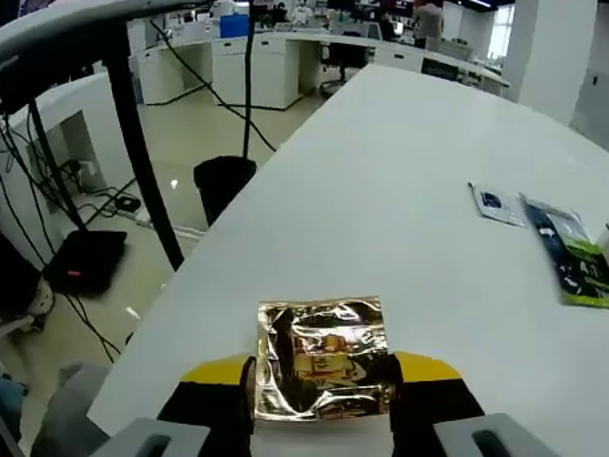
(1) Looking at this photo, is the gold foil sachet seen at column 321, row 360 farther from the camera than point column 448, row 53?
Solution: No
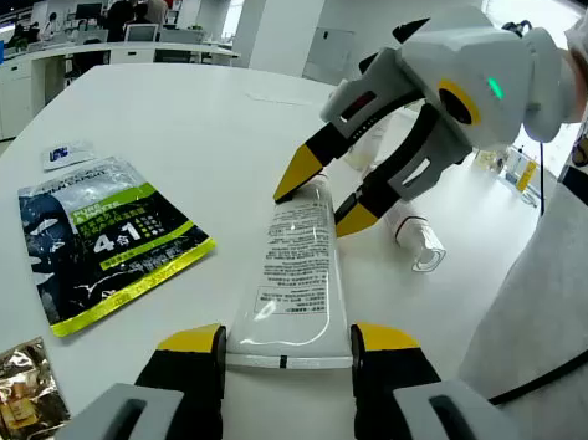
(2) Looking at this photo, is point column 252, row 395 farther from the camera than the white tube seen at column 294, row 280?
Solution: No
